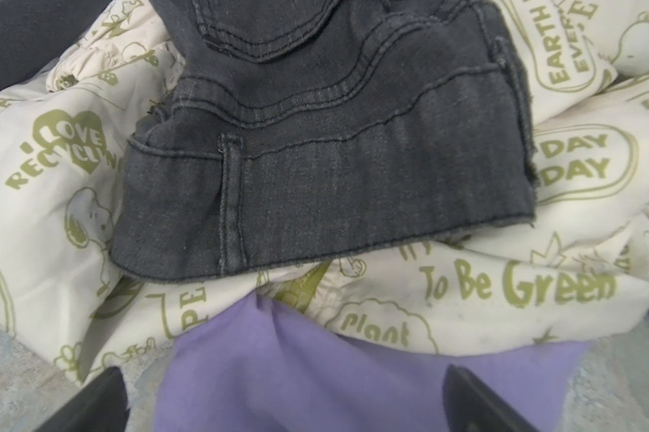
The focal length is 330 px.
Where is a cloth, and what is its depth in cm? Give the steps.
Position in the image: (269, 388)
Edge pixels: (157, 397), (581, 355)
Size in the image = sqrt((581 - 157)^2 + (397 - 355)^2) = 426 px
True size ≈ 17.1 cm
Depth = focal length * true size / size in the image = 330 * 17.1 / 426 = 13.2 cm
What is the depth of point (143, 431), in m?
0.148
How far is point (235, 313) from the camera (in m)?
0.147
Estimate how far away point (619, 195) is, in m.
0.127
